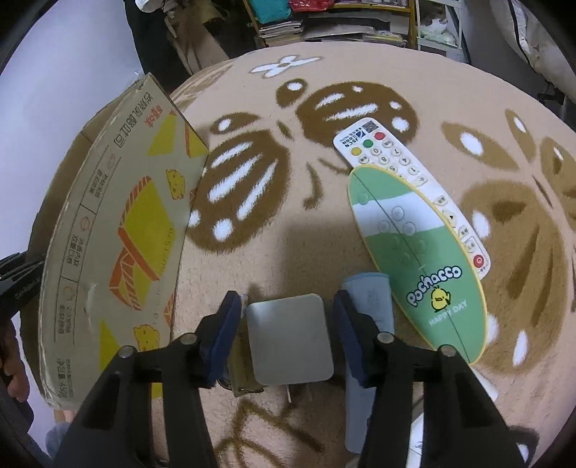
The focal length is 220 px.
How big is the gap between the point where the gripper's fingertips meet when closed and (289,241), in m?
0.043

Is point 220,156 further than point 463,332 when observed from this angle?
Yes

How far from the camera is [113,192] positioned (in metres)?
0.104

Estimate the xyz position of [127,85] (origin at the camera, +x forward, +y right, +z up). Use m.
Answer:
(0.669, -0.787, 0.753)

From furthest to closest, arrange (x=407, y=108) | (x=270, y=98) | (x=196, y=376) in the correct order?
(x=270, y=98) → (x=407, y=108) → (x=196, y=376)

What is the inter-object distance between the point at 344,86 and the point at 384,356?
0.251 meters

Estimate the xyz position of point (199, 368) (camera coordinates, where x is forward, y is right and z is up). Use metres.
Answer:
(0.065, -0.031, -0.046)

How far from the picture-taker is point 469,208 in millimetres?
123

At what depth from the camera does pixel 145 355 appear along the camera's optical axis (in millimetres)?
65

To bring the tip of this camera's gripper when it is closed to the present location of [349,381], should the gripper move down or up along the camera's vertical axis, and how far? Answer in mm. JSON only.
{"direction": "down", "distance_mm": 40}

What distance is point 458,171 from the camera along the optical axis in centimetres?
13.5

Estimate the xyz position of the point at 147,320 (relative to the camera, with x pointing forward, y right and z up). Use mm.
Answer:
(128, -101, -58)

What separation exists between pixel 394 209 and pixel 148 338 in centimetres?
18.8

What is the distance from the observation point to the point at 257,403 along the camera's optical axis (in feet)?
0.385

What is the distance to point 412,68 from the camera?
0.199m

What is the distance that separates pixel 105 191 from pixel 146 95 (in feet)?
0.273

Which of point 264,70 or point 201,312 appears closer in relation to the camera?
point 201,312

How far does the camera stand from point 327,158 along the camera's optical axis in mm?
173

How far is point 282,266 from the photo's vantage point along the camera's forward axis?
150mm

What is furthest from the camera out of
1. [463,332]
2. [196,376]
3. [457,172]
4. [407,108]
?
[407,108]

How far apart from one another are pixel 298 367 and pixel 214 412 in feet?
0.281

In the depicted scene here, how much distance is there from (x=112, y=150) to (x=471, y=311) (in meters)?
0.231

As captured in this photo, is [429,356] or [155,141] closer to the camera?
[429,356]

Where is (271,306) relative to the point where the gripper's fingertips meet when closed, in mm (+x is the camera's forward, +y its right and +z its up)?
(-16, -10, 1)

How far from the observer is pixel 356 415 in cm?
8.7

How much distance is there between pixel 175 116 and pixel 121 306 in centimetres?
15.9

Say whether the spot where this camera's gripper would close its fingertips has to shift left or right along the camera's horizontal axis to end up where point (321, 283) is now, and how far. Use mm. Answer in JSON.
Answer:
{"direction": "right", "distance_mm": 20}
